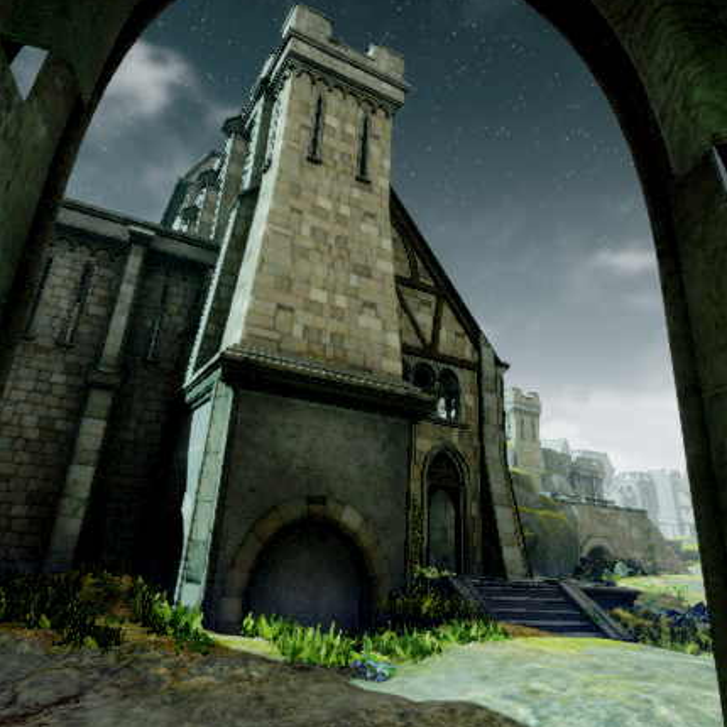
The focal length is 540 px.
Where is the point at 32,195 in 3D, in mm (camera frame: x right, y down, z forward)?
(-741, -381, 1155)

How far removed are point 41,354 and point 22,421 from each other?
70.9 inches

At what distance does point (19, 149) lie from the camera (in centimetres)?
104

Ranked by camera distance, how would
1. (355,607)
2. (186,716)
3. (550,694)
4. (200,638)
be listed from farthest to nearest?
(355,607) > (200,638) > (550,694) > (186,716)

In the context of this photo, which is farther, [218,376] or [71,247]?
[71,247]

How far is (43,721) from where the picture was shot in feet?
19.4

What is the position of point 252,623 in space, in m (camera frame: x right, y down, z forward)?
(-1.84, 4.18, 9.41)

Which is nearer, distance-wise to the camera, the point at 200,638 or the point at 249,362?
the point at 200,638

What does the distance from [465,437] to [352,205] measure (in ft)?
27.0

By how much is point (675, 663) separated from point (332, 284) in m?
9.94

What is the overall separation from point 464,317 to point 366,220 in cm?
580

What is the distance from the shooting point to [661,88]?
1.19 metres

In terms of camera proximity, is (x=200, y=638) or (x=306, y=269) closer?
(x=200, y=638)

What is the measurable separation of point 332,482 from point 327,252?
19.1 ft

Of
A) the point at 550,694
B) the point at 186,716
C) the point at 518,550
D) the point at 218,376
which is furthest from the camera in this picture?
the point at 518,550

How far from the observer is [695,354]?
133cm

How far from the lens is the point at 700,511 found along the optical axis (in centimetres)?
127

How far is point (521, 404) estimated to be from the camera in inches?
2329

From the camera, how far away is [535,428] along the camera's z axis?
5976cm

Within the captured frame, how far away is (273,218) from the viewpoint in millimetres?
13407

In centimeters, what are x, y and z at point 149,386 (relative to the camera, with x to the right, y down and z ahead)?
(-606, 55, 1528)

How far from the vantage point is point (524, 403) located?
59406mm

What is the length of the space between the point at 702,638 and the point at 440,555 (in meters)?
7.47
